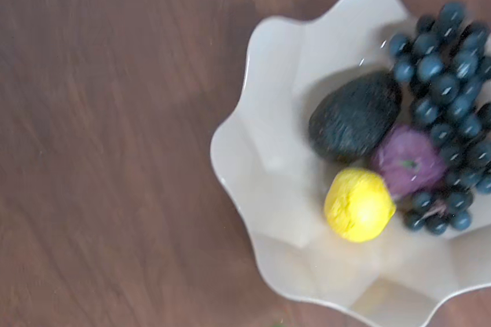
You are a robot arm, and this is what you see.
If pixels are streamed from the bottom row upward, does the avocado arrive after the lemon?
yes

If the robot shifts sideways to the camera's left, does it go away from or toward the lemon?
away from

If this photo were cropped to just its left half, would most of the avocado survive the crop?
no

